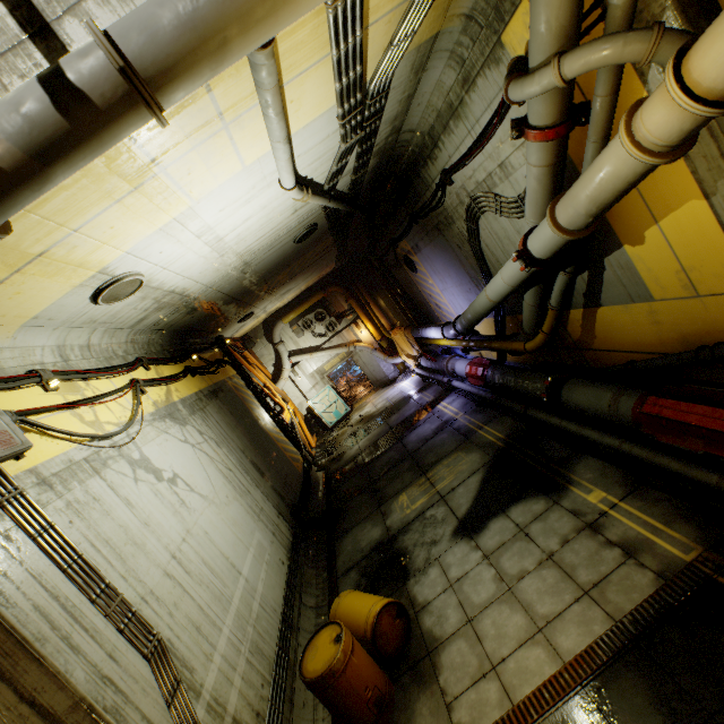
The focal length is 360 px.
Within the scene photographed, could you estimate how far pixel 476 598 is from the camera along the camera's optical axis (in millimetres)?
5520

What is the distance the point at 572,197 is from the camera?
420cm

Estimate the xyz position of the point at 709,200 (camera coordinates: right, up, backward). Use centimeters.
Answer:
(399, 185, -415)

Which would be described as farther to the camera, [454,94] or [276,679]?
[454,94]

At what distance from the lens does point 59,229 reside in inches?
152

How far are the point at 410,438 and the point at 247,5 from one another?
11.4 meters

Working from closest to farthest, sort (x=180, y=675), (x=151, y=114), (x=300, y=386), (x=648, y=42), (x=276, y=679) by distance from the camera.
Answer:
1. (x=151, y=114)
2. (x=648, y=42)
3. (x=180, y=675)
4. (x=276, y=679)
5. (x=300, y=386)

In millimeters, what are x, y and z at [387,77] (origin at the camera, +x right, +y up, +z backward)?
(371, 4151, -5281)

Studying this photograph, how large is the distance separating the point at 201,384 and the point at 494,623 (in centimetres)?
909

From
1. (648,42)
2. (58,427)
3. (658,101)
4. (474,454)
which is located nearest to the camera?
(658,101)

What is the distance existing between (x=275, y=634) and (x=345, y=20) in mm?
8564

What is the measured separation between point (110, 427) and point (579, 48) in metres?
7.89

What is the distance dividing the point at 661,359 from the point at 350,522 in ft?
26.3

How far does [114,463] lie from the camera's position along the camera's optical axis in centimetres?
548

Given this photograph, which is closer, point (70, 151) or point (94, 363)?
point (70, 151)

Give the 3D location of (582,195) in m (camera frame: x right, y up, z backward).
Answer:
(2.45, 1.86, -4.04)

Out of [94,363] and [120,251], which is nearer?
[120,251]

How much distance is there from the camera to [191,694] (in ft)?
13.7

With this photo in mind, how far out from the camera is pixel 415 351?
1791cm

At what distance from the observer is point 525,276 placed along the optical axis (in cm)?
610

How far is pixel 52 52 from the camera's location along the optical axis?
2770 millimetres

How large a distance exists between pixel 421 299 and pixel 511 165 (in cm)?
967

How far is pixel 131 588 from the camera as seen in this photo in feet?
14.3
